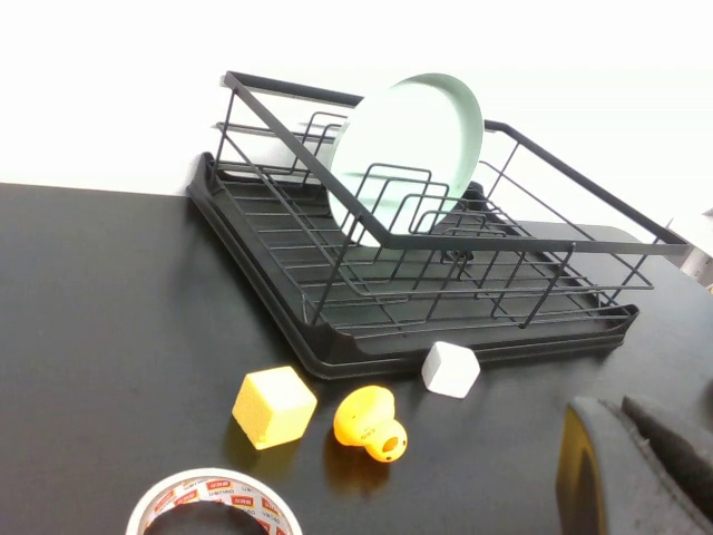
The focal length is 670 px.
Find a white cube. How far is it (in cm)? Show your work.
Position in the image: (451, 368)
Opposite edges: (425, 363), (476, 377)
Size in the image = √((476 - 425)² + (377 - 363)²) = 53 px
True size ≈ 4.4 cm
Distance from the camera = focal length · true size / size in the image = 670 · 4.4 / 53 = 55.6 cm
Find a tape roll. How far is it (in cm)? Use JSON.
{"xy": [228, 487], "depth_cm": 38.3}
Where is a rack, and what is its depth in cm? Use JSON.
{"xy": [342, 292], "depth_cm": 62.8}
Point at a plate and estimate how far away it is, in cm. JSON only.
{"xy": [412, 138], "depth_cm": 75.0}
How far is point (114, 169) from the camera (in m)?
0.658
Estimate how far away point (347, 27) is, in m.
0.705
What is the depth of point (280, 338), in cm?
55.1
